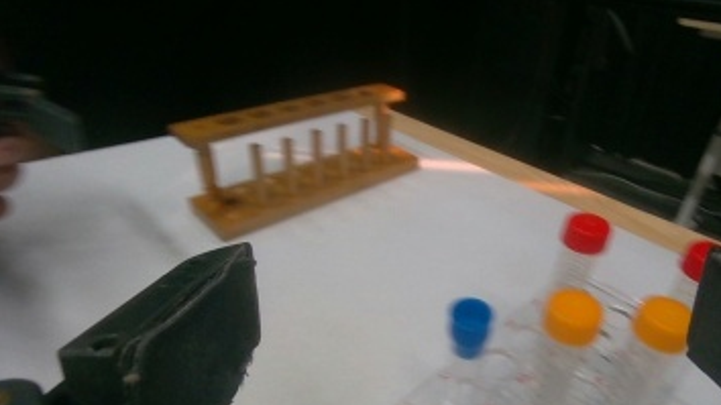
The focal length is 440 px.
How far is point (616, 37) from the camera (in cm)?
147.1
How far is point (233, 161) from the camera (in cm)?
50.6
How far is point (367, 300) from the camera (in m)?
0.33
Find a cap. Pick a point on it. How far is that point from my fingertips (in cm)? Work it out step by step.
Where the fingertips would meet: at (461, 261), depth ≈ 11.2 cm
Cap: at (662, 320), depth ≈ 15.8 cm
Ahead = object depth - fingertip depth = 15.8 - 11.2 = 4.6 cm
Right of the fingertips ≈ 7.6 cm
Down from the fingertips ≈ 2.4 cm
Total distance = √(ahead² + right² + down²) = √(4.6² + 7.6² + 2.4²) = 9.2 cm
